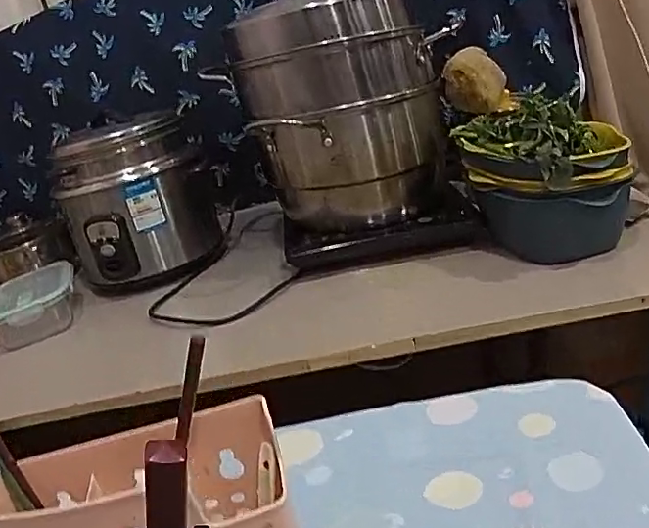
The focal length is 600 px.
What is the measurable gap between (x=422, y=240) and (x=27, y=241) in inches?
28.40

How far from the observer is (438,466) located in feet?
1.591

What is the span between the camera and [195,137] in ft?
3.827

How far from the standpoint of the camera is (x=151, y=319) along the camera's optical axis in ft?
2.711

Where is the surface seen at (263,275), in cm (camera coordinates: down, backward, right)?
(1.7, -89.2, -8.9)

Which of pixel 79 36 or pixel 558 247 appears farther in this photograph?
pixel 79 36

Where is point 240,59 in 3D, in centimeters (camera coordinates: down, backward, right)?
(-28.7, -81.1, -10.2)

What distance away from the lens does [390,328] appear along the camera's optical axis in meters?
0.668

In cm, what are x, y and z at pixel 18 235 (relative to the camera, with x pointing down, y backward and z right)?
(-7.4, -107.3, -58.3)

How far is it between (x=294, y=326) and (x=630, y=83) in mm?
790

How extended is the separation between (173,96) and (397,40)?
1.703 feet

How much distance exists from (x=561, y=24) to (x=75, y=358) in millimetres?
997

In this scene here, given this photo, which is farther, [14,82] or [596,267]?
[14,82]

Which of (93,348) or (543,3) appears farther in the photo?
(543,3)

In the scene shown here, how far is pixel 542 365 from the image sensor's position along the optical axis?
79.9cm

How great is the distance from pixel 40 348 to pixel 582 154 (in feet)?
2.582

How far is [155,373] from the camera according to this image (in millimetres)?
672

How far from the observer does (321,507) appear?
1.526 ft

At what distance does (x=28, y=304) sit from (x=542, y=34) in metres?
0.982

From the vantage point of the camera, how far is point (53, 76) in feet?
3.521

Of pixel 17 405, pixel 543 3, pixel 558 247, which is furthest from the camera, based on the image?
pixel 543 3

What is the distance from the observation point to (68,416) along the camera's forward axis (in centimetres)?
64.7

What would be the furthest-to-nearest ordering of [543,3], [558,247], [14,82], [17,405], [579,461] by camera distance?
[14,82] > [543,3] > [558,247] > [17,405] > [579,461]
